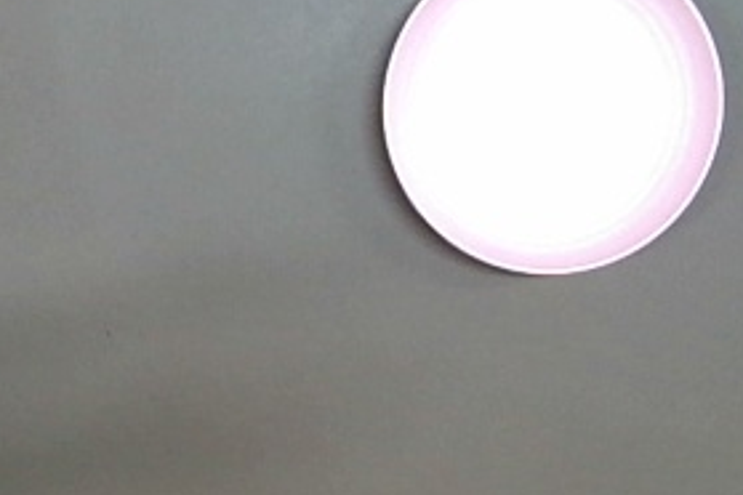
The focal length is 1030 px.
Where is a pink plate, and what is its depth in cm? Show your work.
Pixel: (555, 81)
Endpoints: (384, 103), (723, 103)
Span in pixels = 723 - 384 = 339 px
True span ≈ 19.6 cm
Depth = focal length · true span / span in pixels = 1030 · 19.6 / 339 = 59.6 cm
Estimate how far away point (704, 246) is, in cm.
62.1
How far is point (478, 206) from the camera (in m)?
0.613
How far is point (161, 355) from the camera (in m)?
0.639
